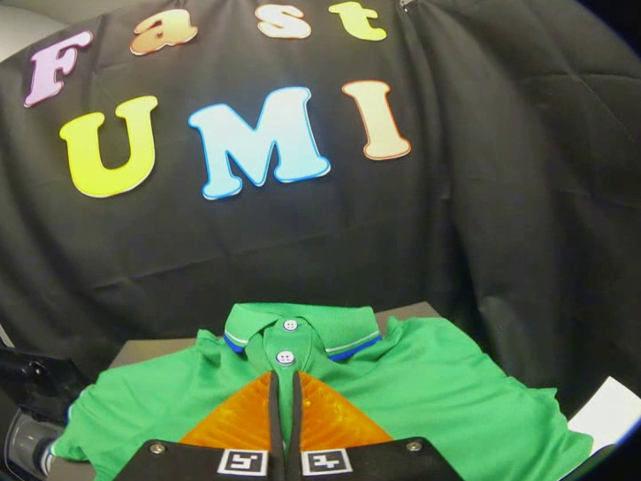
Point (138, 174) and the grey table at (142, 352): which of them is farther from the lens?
Point (138, 174)
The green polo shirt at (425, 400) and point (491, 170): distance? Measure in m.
0.759 m
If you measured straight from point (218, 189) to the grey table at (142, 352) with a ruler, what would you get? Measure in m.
0.564 m
